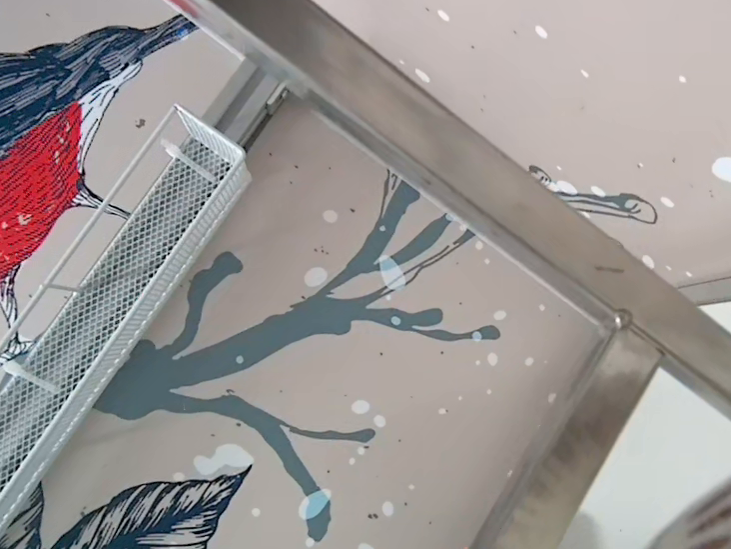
What is the distance between the camera and the point at (69, 529)? I need it in inches.

About 23.5 inches

Compute the depth of the point at (273, 176) in camera coordinates. I need it in inches.

About 24.9 inches

Depth comparison between the point at (116, 413) and the point at (641, 176): which is farther?

The point at (116, 413)

i need the depth for the point at (309, 545)
I need it in inches.

About 23.6 inches

what depth is the point at (52, 20) at
I need it in inches.

About 25.0 inches

Please report the distance between the lens and the point at (416, 349). I need it in inches.

About 24.4 inches

